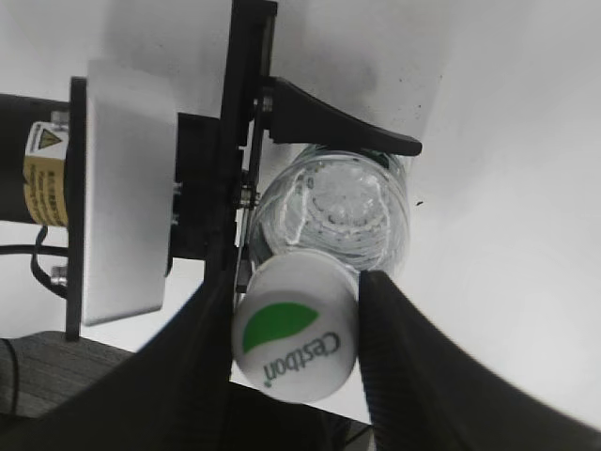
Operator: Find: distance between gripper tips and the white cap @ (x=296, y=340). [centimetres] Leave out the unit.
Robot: 1.5
